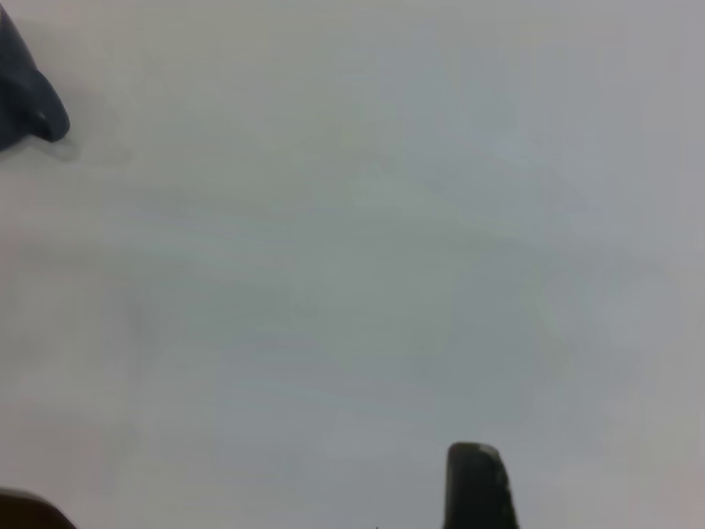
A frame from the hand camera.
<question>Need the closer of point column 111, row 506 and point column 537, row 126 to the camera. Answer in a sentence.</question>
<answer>Point column 111, row 506 is nearer the lens.</answer>
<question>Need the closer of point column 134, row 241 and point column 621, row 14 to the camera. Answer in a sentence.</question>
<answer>Point column 134, row 241 is nearer the lens.</answer>
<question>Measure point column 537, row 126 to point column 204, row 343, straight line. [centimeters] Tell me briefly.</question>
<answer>Looks like 29.8 cm.</answer>
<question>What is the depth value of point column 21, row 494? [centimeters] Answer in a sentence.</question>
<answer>The camera is 44.6 cm from point column 21, row 494.</answer>
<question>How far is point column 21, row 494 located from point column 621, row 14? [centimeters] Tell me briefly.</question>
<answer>57.4 cm</answer>
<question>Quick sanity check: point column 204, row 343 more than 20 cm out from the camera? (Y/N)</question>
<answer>Y</answer>
